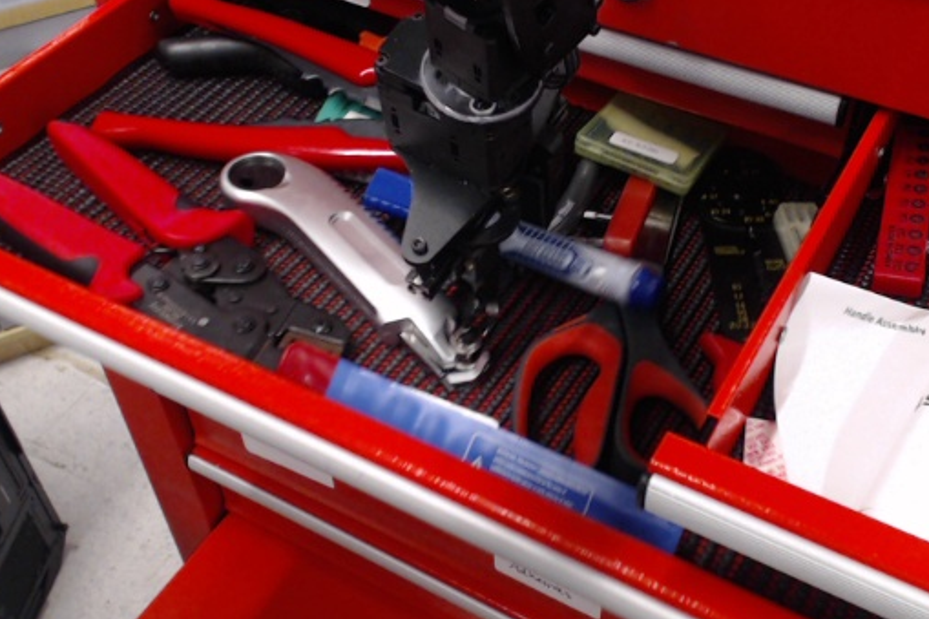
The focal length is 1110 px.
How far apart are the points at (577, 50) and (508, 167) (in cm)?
5.1
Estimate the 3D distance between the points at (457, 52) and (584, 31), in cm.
4.0
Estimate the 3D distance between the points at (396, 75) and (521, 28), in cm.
6.3
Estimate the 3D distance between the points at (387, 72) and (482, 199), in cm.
5.5
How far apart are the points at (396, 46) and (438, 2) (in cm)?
4.3
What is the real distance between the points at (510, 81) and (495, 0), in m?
0.040
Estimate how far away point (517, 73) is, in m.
0.337
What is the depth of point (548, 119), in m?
0.400
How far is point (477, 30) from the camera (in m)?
0.315
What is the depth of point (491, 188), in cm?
37.6
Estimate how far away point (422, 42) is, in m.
0.360
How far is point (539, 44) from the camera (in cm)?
32.0
